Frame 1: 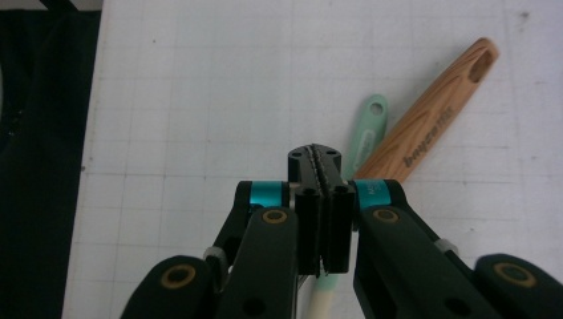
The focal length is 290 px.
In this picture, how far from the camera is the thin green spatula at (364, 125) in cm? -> 16 centimetres
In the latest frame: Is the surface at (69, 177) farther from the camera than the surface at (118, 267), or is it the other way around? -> the surface at (69, 177)
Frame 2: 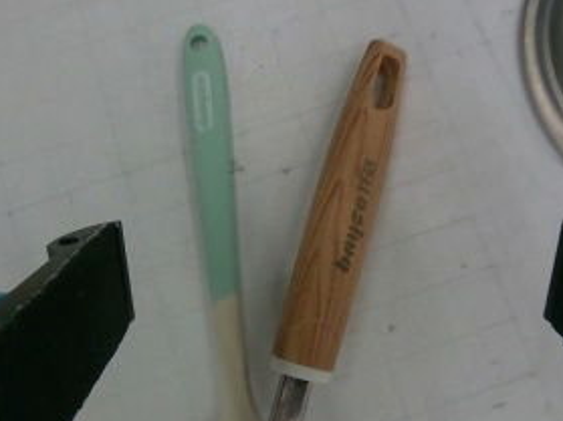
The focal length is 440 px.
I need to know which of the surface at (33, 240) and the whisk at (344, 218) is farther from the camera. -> the surface at (33, 240)
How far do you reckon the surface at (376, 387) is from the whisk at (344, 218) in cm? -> 6 centimetres
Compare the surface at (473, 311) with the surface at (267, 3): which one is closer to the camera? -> the surface at (473, 311)
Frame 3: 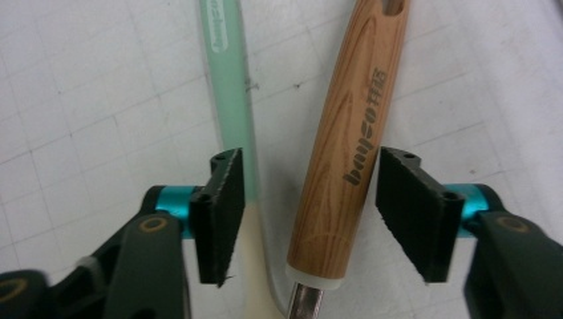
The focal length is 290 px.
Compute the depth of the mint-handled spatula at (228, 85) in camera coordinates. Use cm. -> 12 centimetres
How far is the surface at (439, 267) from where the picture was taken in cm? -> 7 centimetres
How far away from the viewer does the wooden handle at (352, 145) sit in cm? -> 9 centimetres
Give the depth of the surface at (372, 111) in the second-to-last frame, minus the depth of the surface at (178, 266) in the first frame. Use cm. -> 10 centimetres
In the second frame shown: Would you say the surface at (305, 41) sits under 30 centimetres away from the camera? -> yep
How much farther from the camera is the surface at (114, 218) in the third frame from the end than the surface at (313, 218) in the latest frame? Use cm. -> 7 centimetres
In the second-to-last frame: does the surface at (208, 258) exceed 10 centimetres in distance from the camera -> yep
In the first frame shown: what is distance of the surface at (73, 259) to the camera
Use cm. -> 16 centimetres
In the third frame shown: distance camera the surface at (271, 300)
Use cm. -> 11 centimetres
